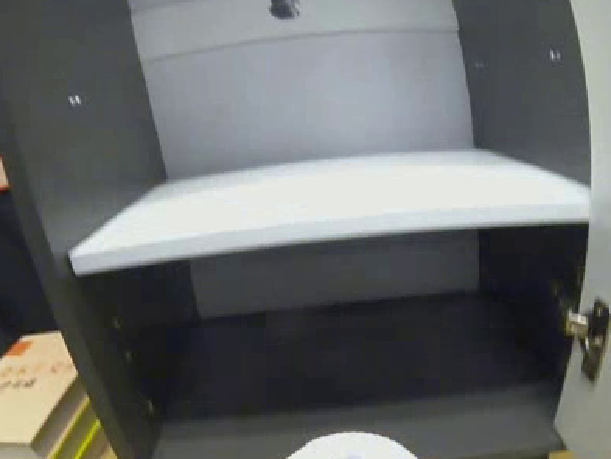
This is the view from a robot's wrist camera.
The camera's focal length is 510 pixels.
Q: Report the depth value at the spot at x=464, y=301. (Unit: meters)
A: 0.543 m
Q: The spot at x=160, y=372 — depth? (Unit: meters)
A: 0.405 m
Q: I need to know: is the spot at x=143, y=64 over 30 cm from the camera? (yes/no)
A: yes
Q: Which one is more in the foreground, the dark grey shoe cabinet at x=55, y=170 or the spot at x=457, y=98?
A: the dark grey shoe cabinet at x=55, y=170
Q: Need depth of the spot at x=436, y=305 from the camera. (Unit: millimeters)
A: 541 mm
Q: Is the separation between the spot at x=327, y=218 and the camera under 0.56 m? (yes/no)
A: yes
